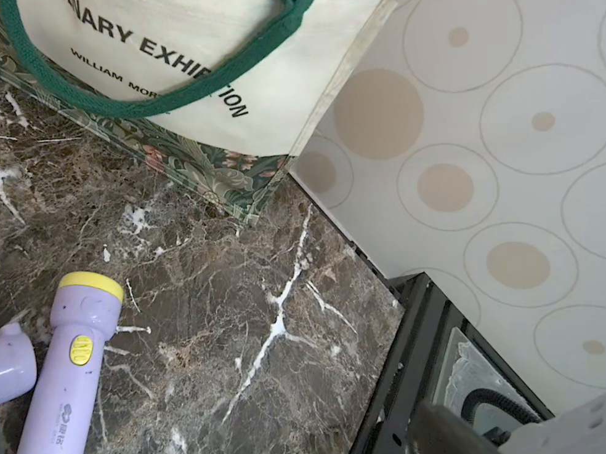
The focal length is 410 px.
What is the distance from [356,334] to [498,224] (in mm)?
205

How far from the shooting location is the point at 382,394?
443 millimetres

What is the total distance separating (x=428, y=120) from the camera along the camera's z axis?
1.656ft

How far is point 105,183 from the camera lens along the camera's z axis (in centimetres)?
34.4

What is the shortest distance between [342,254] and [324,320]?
93 millimetres

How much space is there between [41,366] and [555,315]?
0.539 m

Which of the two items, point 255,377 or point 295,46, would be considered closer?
point 295,46

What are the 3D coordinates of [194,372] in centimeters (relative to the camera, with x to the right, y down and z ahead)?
(-8.7, 10.8, 32.4)

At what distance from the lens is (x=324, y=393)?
399mm

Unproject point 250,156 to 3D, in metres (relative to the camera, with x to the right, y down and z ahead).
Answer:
(-0.048, -0.059, 0.365)

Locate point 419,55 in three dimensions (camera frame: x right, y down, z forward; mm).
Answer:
(119, -175, 476)

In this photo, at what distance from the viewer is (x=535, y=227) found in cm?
51.6

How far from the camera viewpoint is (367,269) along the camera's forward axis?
52.7 centimetres

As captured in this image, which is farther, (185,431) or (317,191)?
(317,191)

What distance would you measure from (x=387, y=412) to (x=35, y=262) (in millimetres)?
346

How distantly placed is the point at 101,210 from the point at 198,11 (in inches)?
7.32

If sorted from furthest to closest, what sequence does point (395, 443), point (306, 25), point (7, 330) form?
point (395, 443) > point (306, 25) > point (7, 330)

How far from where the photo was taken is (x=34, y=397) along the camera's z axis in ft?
0.731

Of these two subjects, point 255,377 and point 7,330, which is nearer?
point 7,330

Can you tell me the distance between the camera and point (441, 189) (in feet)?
1.762

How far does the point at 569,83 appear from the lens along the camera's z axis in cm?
44.2

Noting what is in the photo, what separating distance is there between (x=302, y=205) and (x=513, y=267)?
0.813ft

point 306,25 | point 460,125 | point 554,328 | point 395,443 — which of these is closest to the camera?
point 306,25
